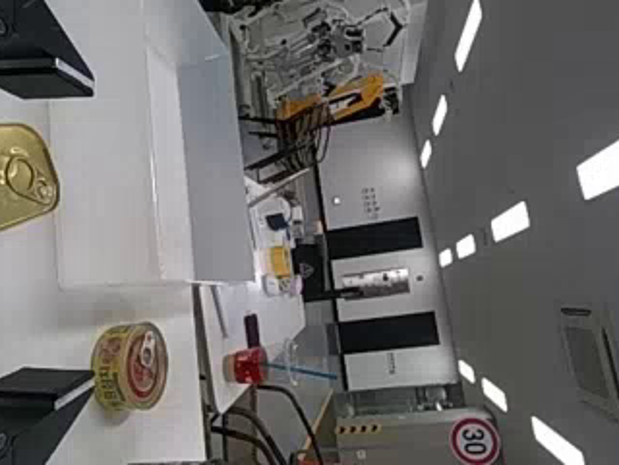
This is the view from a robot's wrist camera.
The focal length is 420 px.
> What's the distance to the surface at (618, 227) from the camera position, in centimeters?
I'd estimate 297.5 cm.
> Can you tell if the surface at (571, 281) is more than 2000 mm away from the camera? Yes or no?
Yes
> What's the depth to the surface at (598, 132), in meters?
Approximately 3.099 m.
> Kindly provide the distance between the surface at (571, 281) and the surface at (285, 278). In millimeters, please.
Somewhere around 3006 mm.
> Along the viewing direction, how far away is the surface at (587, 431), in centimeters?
Depth: 352.1 cm.
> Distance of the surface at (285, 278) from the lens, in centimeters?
Its depth is about 163.3 cm.
